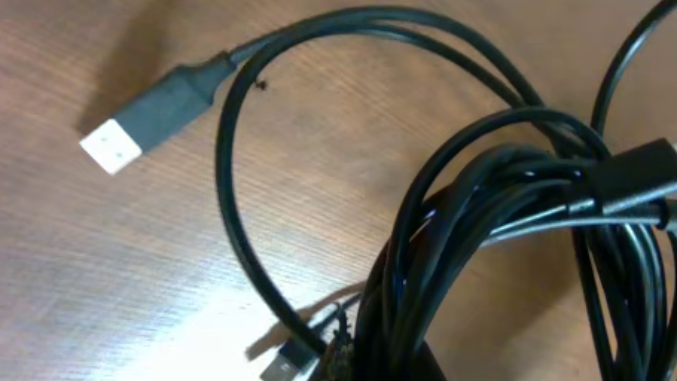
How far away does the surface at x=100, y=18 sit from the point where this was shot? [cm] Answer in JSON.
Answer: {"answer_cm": 14.1}
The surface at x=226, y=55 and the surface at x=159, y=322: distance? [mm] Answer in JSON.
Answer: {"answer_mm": 96}
